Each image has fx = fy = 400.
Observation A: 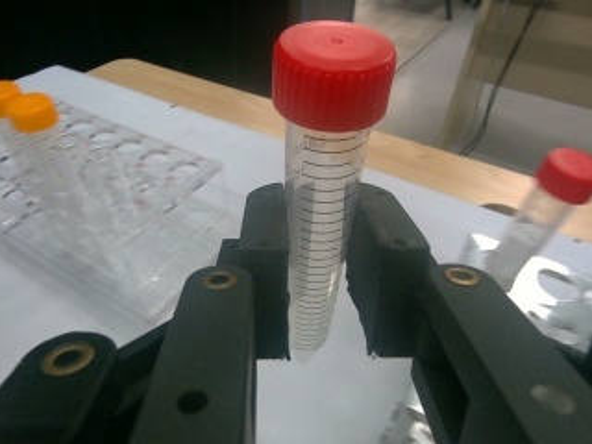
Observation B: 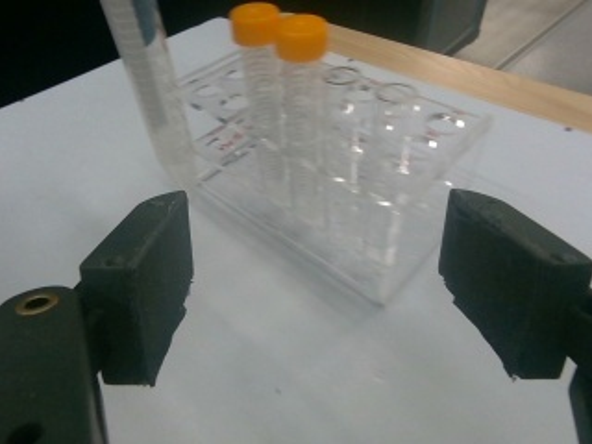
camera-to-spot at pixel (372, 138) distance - 185 millimetres
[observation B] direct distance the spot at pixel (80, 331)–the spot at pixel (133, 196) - 229 millimetres
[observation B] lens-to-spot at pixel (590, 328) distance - 68 millimetres
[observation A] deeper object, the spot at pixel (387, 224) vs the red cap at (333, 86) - the spot at pixel (387, 224)
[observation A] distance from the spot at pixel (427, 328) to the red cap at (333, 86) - 48 millimetres
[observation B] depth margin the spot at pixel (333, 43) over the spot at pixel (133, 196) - 200 millimetres
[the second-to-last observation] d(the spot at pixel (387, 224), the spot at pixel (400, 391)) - 169 millimetres
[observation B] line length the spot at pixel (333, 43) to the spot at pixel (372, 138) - 335 millimetres
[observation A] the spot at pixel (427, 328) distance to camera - 76 millimetres
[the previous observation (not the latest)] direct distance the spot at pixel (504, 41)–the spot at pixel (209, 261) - 1310 millimetres
